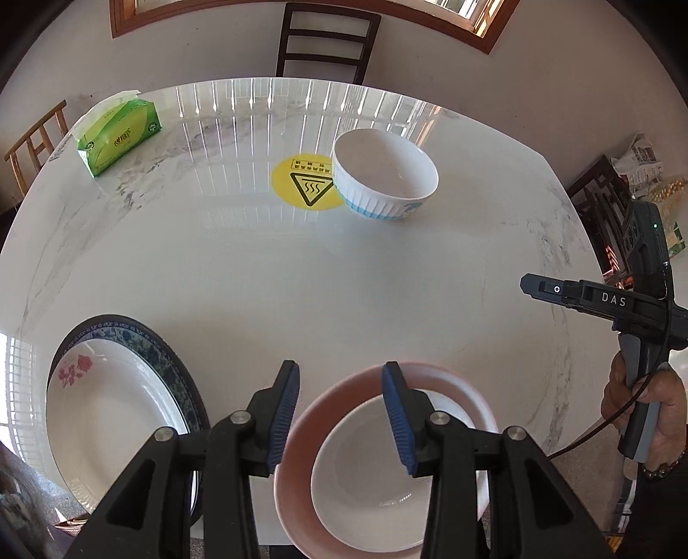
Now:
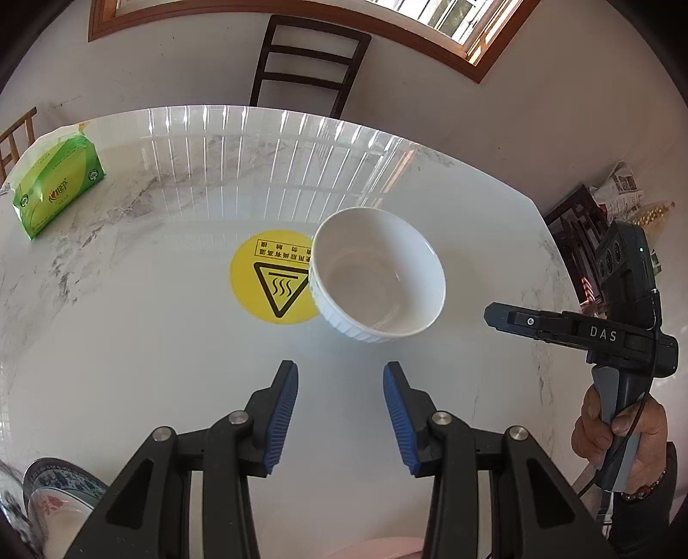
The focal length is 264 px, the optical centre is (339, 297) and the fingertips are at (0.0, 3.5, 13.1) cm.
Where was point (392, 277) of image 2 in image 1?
[397, 177]
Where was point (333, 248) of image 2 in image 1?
[350, 156]
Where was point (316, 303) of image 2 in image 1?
[339, 196]
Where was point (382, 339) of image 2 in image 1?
[396, 217]
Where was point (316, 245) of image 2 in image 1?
[335, 150]
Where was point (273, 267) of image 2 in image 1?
[305, 175]
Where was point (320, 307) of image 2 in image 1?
[343, 197]
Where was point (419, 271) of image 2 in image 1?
[418, 173]
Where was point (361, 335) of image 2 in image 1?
[378, 207]
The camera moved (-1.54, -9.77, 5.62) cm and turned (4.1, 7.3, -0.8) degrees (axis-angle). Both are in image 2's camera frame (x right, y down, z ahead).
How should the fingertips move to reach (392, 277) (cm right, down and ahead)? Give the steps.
Match in image 1: (397, 177)
Lens distortion: too large to triangulate
Depth by eye ≈ 25.8 cm
Right of the camera = (x - centre x) * depth / focal length = (392 - 339) * 25.8 / 264 = 5.2 cm
Down from the camera = (y - centre y) * depth / focal length = (277 - 297) * 25.8 / 264 = -2.0 cm
Offset = (right, down, depth) - fingertips = (5.2, -2.0, 25.8) - (0.0, 3.5, 13.1) = (5.2, -5.5, 12.7) cm
Between the fingers? no
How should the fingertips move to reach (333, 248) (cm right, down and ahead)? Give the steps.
Match in image 1: (350, 156)
Lens distortion: too large to triangulate
Depth by eye ≈ 22.0 cm
Right of the camera = (x - centre x) * depth / focal length = (333 - 339) * 22.0 / 264 = -0.5 cm
Down from the camera = (y - centre y) * depth / focal length = (248 - 297) * 22.0 / 264 = -4.1 cm
Offset = (right, down, depth) - fingertips = (-0.5, -4.1, 22.0) - (0.0, 3.5, 13.1) = (-0.5, -7.6, 8.9) cm
Between the fingers? no
